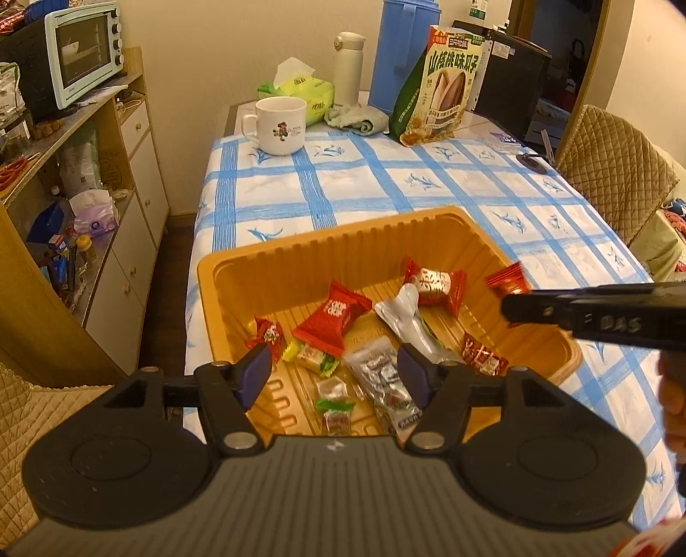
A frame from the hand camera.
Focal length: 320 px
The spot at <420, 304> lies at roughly 31.0 cm from the camera.
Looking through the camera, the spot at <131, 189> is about 92.9 cm away.
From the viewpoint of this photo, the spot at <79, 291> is 60.2 cm away.
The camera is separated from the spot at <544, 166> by 65.2 cm.
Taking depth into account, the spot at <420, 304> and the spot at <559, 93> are 486.7 cm apart.
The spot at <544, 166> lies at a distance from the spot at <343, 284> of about 68.4 cm.
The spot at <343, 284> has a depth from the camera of 31.3 cm.
